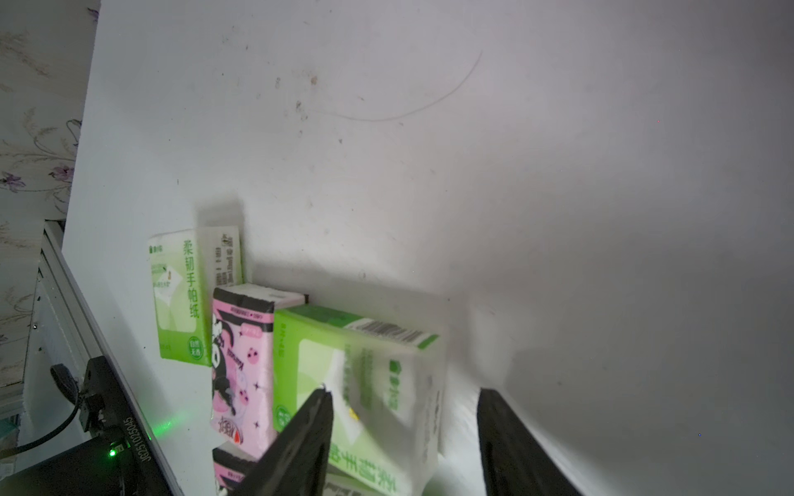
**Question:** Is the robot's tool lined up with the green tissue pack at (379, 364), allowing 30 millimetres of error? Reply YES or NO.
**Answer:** YES

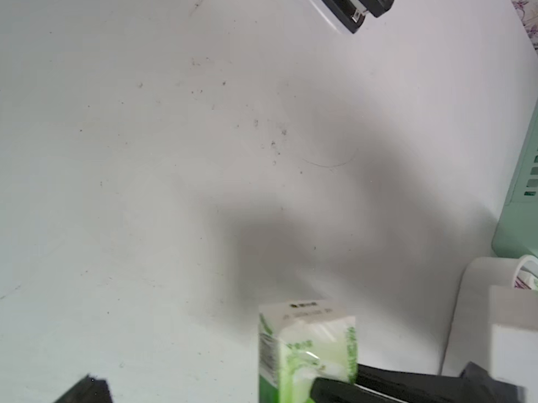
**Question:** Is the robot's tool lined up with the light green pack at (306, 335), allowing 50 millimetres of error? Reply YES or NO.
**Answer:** NO

